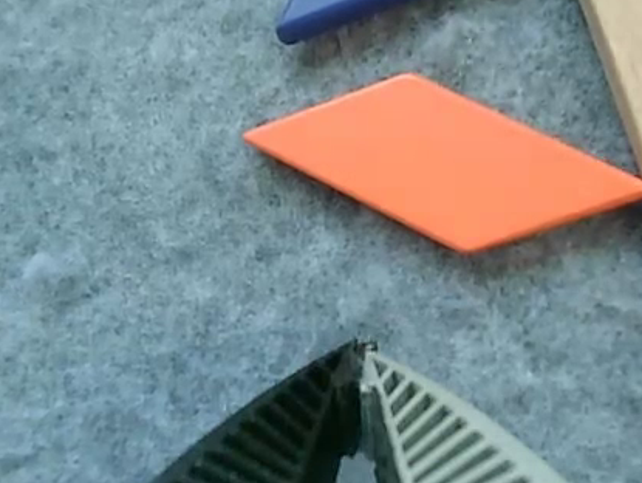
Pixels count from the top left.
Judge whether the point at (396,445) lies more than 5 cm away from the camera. Yep.
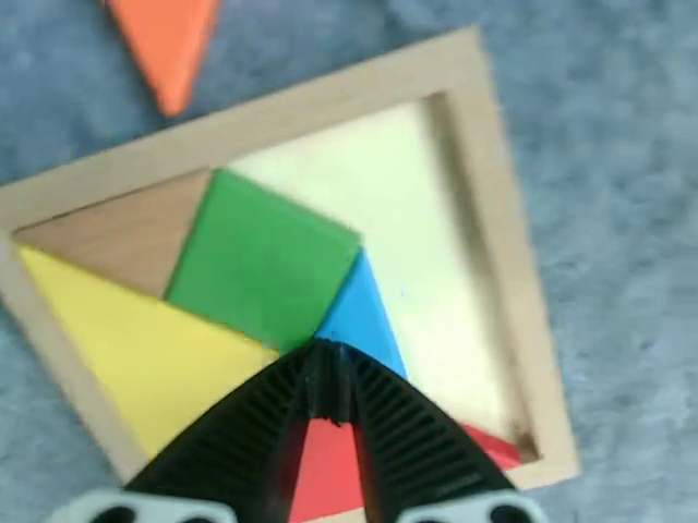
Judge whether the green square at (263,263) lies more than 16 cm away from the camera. Nope.
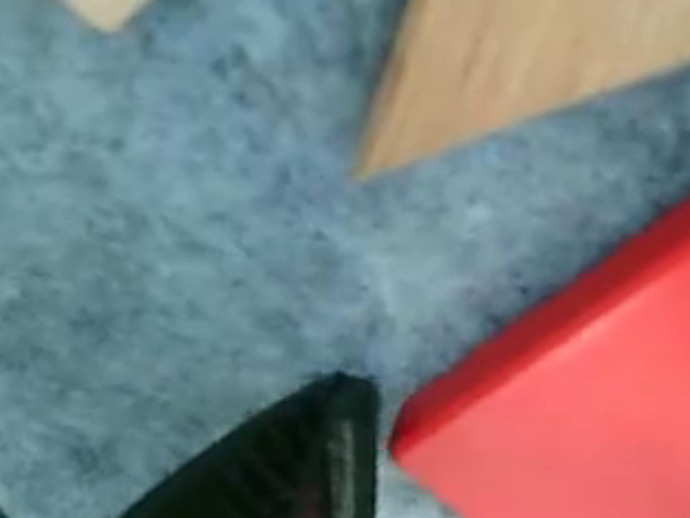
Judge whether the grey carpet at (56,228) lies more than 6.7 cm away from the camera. Yep.
